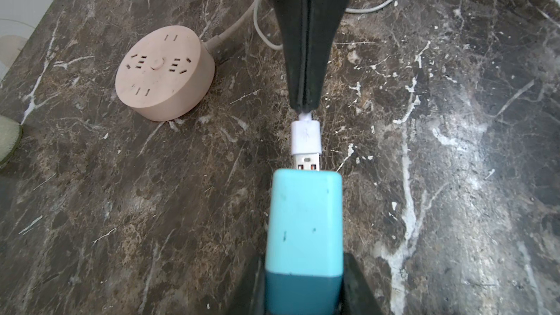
> In the real world, how wide is the pink socket? Roughly is fine. Tell me briefly.
Just about 92 millimeters.
> Give the depth of the teal adapter relative to the camera. Roughly is fine. Tell me briefly.
About 79 millimeters.
> Depth to the pink socket, please. Roughly is fine. Tell me briefly.
Roughly 244 millimeters from the viewpoint.
> How far would I have to move to get from the pink socket at (164, 72) to the teal adapter at (305, 212) in a straight line? Roughly is fine. Tell me briefly.
Estimated: 232 millimeters.
